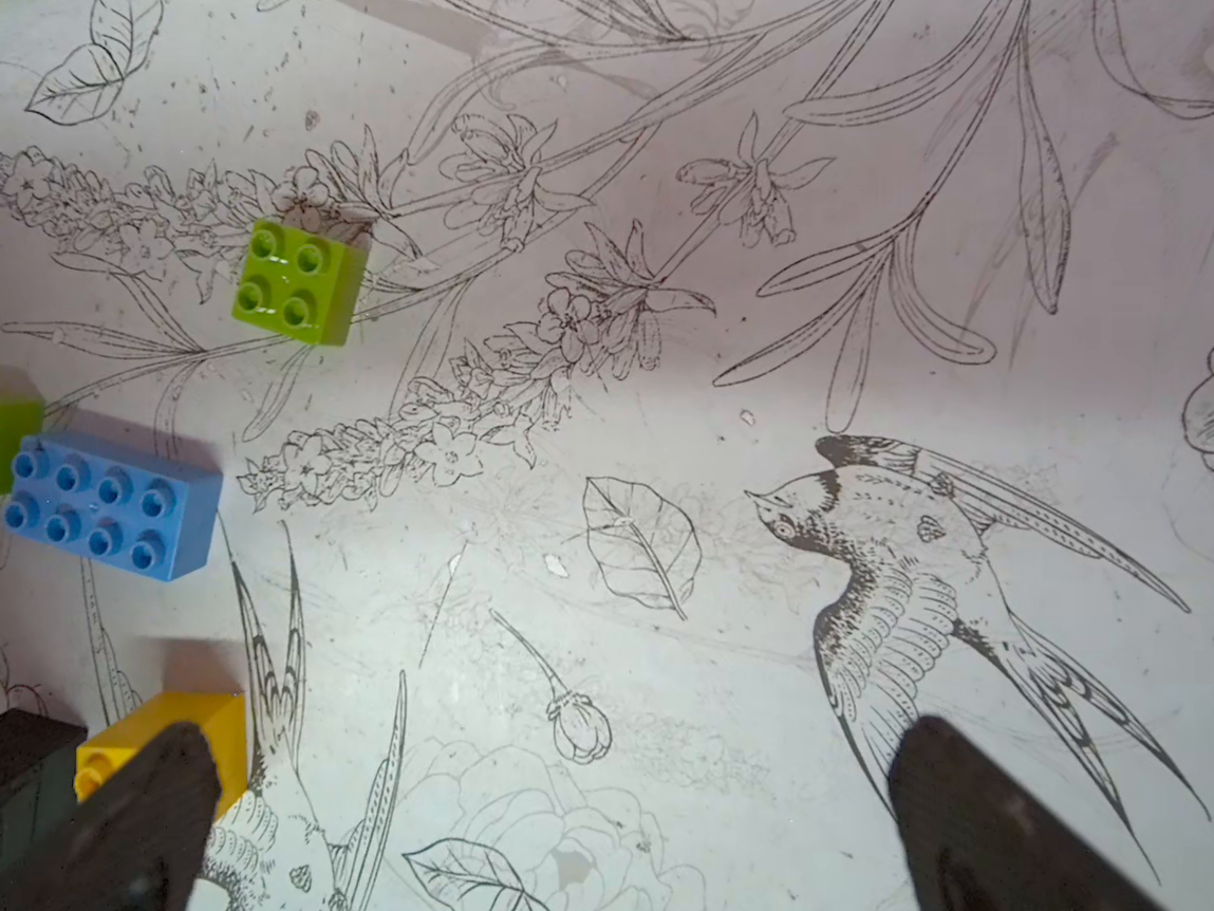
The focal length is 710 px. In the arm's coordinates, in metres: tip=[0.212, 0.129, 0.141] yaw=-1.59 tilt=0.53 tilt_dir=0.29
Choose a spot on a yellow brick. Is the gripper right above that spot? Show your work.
Yellow brick: pixel (226, 707)
Spot straight below the gripper: (629, 544)
Error right in the image ≈ -0.135 m
Error up in the image ≈ -0.056 m
Image right, in the arm's axes = (cos(yaw), sin(yaw)) = (cos(-1.59), sin(-1.59)) = (-0.019, -1.000)
Image up, in the arm's axes = (-sin(yaw), cos(yaw)) = (1.000, -0.019)
Move = error right * image right + error up * image up = -0.135 * (-0.019, -1.000) + (-0.056) * (1.000, -0.019) = (-0.053, 0.136) m
New position = tip + move = (0.212, 0.129) + (-0.053, 0.136) = (0.159, 0.265) m
Distance to move = sqrt((-0.053)^2 + 0.136^2) = 0.146 m
Lined up (within 0.02 m)? 0.146 >= 0.02, so no
